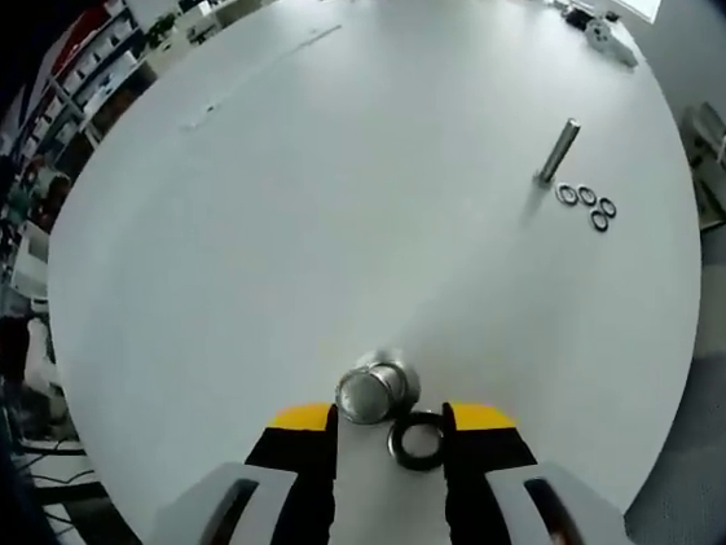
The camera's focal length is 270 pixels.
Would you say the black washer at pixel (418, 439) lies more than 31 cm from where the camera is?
No.
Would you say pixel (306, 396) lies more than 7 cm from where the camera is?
Yes.
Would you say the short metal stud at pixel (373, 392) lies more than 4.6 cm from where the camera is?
Yes.
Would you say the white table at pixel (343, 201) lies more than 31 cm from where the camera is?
No.
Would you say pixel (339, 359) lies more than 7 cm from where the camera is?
Yes.
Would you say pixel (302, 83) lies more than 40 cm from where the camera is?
No.
